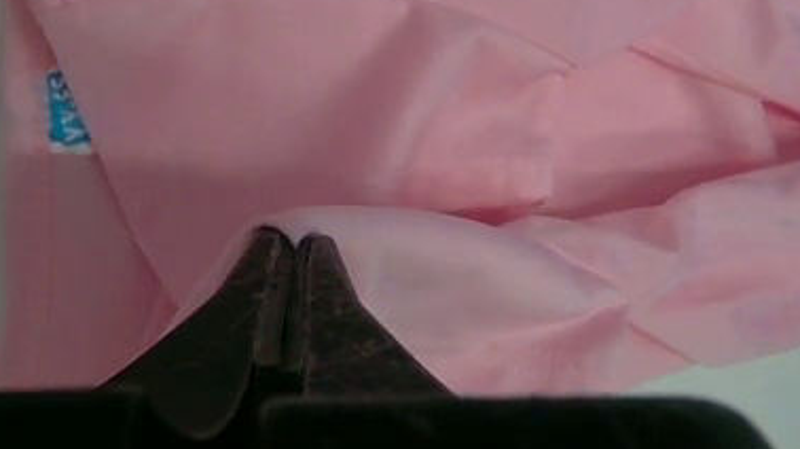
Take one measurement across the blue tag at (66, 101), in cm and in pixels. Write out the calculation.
Actual span ≈ 1.9 cm
Endpoints: (65, 76), (69, 148)
Span in the image = √((69 − 65)² + (148 − 76)²) = 72 px
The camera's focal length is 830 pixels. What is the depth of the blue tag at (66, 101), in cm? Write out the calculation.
Distance from the camera = focal length × actual span ÷ span in the image = 830 × 1.9 ÷ 72 = 21.9 cm
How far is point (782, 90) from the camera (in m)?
0.327
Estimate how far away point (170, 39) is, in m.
0.225
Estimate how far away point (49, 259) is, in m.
0.215
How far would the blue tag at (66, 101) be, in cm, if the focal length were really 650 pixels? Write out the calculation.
Distance from the camera = focal length × actual span ÷ span in the image = 650 × 1.9 ÷ 72 = 17.2 cm
